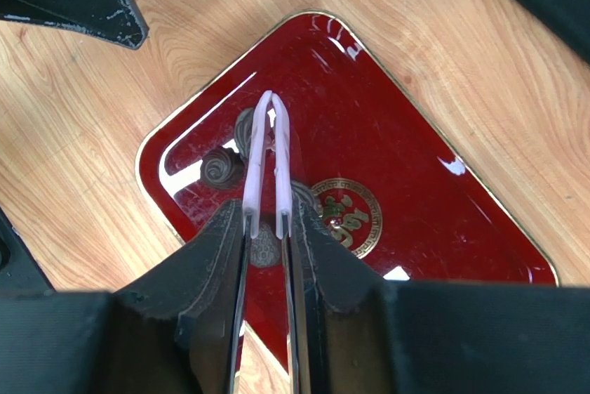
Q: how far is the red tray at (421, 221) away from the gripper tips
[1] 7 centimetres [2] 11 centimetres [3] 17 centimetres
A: [3]
